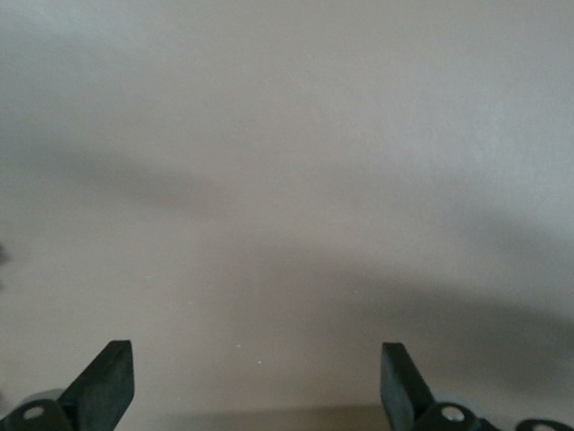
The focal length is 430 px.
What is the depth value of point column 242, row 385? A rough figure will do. The camera is 16 inches from point column 242, row 385.
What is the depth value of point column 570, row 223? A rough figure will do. The camera is 15 inches from point column 570, row 223.
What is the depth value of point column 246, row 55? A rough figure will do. The camera is 13 inches from point column 246, row 55.
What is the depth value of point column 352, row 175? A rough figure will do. The camera is 14 inches from point column 352, row 175.
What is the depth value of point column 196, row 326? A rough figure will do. The camera is 15 inches from point column 196, row 326.
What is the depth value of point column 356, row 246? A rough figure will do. The camera is 14 inches from point column 356, row 246.
